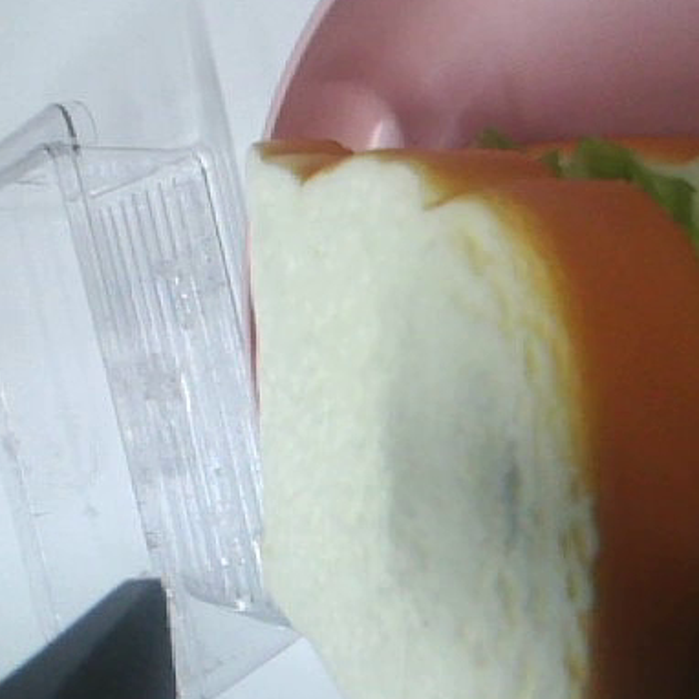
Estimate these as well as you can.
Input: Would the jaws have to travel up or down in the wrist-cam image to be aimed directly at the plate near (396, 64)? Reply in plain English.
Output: Seen from the hand camera, aiming at the plate calls for a shift up.
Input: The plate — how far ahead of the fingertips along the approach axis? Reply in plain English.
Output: The approach depth from the fingertips to the plate is about 113 mm.
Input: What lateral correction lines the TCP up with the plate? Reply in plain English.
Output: The off-center distance of the plate from the gripper centerline is 1 mm left.
